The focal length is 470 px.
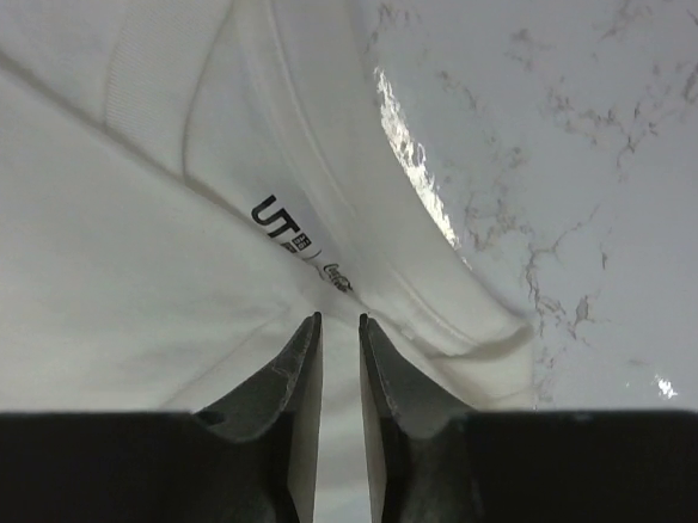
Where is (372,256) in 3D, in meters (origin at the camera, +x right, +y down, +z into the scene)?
(0.008, -0.002, 0.161)

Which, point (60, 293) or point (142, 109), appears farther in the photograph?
point (60, 293)

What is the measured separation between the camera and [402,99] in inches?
5.43

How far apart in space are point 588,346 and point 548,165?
8.1 centimetres

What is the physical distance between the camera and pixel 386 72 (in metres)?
0.13

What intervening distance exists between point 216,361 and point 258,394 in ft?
0.32

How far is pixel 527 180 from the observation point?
152 millimetres

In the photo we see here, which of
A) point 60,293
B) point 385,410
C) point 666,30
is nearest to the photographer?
point 385,410

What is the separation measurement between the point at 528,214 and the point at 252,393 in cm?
11.4

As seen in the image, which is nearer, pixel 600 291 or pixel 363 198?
pixel 363 198

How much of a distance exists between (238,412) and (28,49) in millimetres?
119

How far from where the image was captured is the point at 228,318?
0.551 ft

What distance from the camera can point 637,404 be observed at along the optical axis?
20.3cm

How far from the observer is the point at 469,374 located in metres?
0.18

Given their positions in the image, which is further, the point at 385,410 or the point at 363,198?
the point at 363,198

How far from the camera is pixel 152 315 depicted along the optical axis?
6.53 inches

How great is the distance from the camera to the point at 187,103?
135 millimetres

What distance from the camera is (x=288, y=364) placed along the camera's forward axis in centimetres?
10.2

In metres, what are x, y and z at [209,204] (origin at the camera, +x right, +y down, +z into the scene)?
(-0.045, -0.018, 0.149)

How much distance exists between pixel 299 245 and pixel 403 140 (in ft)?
0.16

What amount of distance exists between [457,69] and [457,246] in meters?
0.06

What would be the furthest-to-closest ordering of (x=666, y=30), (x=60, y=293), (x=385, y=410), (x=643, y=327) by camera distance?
(x=643, y=327) > (x=60, y=293) > (x=666, y=30) > (x=385, y=410)

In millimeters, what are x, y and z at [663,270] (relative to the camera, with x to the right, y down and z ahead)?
(116, 3, 172)
